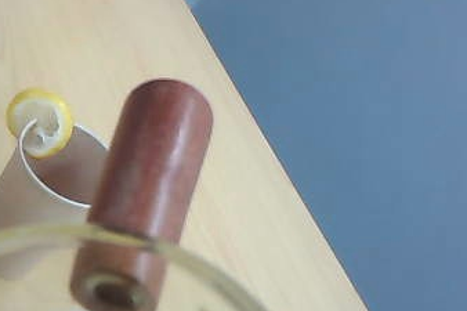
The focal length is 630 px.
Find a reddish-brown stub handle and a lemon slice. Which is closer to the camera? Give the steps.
Reddish-brown stub handle: at (162, 133), depth: about 10.8 cm
Lemon slice: at (43, 107), depth: about 39.3 cm
Comparison: 10.8 < 39.3
Answer: reddish-brown stub handle
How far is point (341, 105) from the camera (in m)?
2.047
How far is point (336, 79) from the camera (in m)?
2.087
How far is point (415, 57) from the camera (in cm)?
186.7
